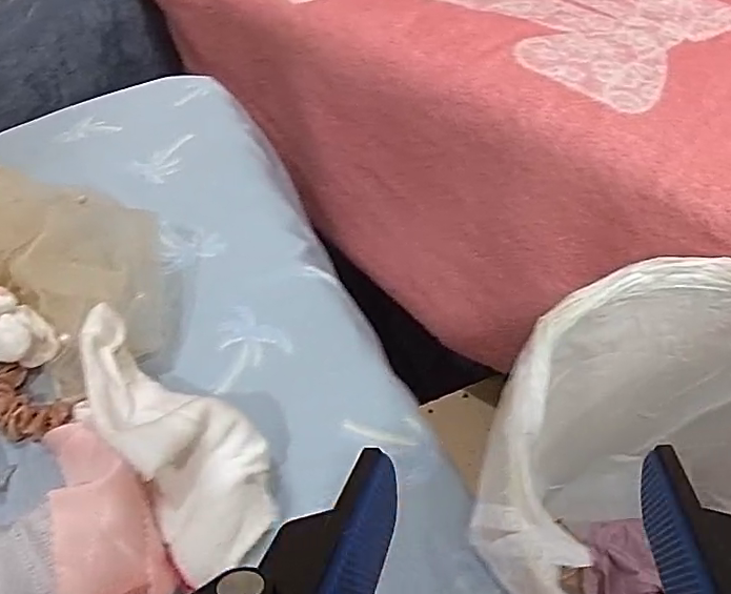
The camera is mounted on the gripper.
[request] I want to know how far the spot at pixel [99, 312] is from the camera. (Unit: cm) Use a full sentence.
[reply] The estimated depth of the spot at pixel [99, 312] from the camera is 25.9 cm.
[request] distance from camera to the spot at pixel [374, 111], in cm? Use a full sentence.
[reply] Measured from the camera, the spot at pixel [374, 111] is 47.4 cm away.
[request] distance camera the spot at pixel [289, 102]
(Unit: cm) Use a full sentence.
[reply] From where the picture was taken, the spot at pixel [289, 102] is about 55.1 cm away.
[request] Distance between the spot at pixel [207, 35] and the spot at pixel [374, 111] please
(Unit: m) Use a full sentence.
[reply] The spot at pixel [374, 111] lies at a distance from the spot at pixel [207, 35] of about 0.249 m.
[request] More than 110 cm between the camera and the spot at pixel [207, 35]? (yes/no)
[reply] no
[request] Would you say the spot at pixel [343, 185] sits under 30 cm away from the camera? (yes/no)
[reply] no
